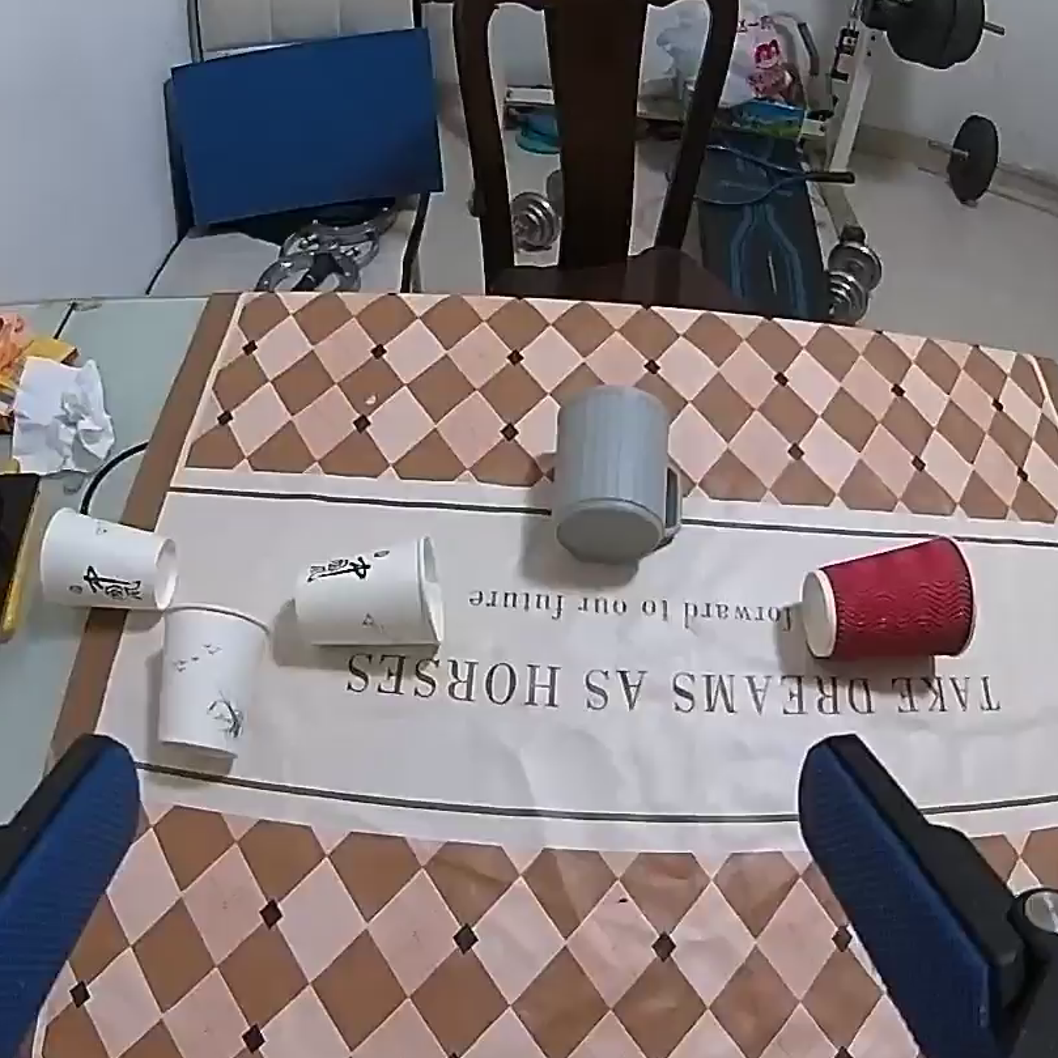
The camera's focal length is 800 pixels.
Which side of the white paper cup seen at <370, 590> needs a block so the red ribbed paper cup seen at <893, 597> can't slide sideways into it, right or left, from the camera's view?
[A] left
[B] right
[B]
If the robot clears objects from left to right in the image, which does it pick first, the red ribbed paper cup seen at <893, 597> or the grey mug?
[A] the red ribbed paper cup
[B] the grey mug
[B]
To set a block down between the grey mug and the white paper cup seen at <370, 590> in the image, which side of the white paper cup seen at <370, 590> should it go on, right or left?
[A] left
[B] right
[B]
